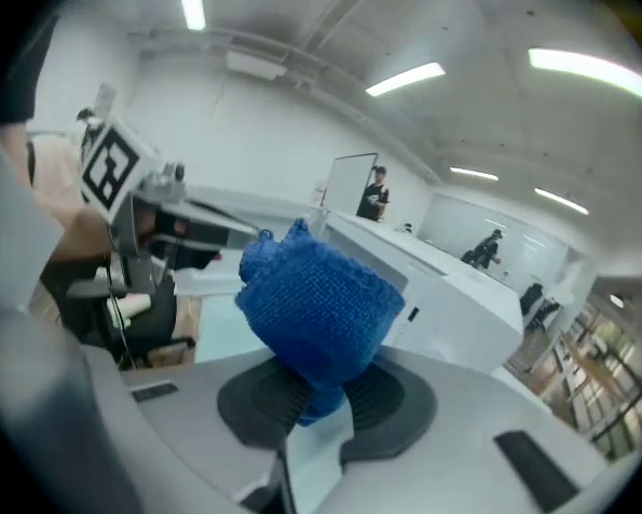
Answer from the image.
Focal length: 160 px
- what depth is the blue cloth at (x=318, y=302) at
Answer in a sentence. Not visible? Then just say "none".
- The camera is separated from the blue cloth at (x=318, y=302) by 0.07 m.
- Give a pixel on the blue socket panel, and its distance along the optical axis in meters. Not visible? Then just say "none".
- none
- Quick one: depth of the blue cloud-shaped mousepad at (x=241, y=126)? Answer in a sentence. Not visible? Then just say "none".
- none
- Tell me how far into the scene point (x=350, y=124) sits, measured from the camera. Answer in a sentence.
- The camera sees point (x=350, y=124) at a depth of 3.14 m.
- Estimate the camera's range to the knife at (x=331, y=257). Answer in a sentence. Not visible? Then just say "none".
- none
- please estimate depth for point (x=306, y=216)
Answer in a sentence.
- Looking through the camera, point (x=306, y=216) is about 0.41 m away.
